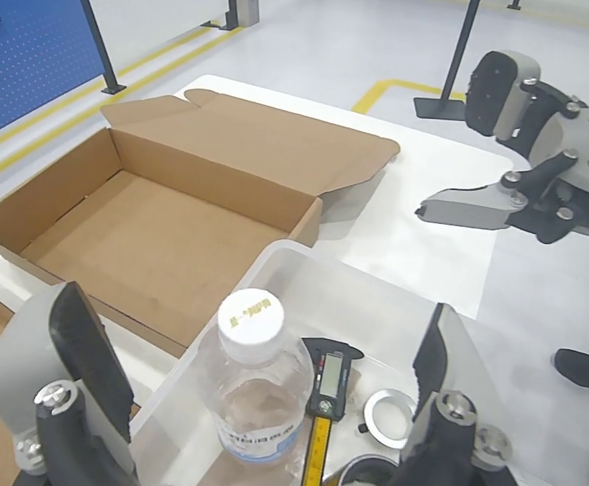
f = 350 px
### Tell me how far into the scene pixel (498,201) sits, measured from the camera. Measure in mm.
201 millimeters.

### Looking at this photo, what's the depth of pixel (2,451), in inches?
9.6 inches.

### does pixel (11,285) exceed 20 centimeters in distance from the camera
Yes.

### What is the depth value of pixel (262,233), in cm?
Its depth is about 43.4 centimeters.

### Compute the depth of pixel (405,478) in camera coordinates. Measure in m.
It's 0.068 meters away.

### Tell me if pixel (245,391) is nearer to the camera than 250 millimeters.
Yes.

